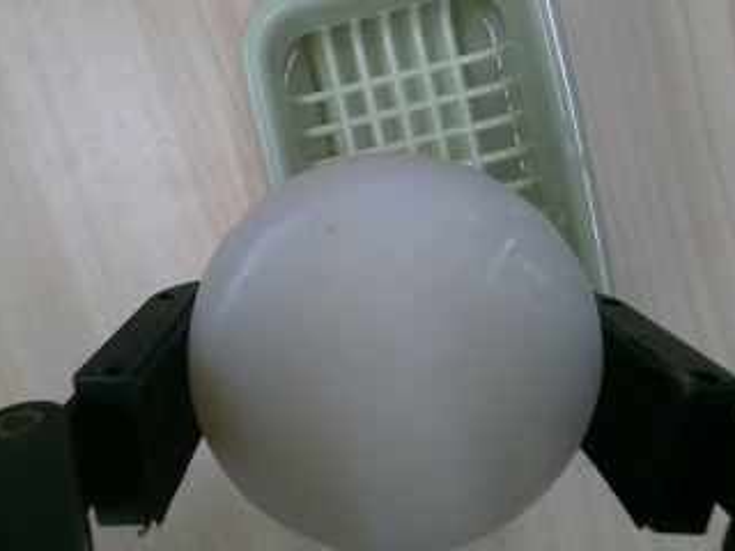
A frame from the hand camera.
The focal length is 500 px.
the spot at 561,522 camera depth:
17.9 cm.
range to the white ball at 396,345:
7.1 cm.
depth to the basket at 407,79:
14.5 cm.
